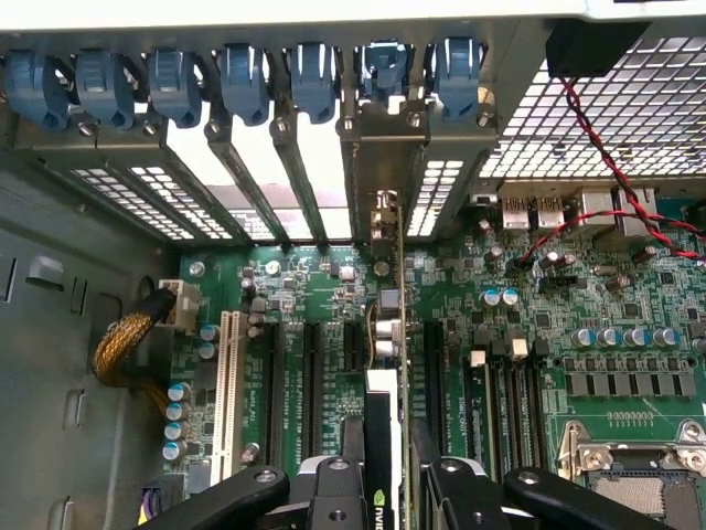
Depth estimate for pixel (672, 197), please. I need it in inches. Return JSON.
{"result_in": 8.8}
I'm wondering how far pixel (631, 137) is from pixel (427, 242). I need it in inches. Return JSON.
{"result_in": 4.1}
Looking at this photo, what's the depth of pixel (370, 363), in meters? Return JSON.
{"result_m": 0.208}
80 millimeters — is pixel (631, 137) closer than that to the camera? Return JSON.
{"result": false}
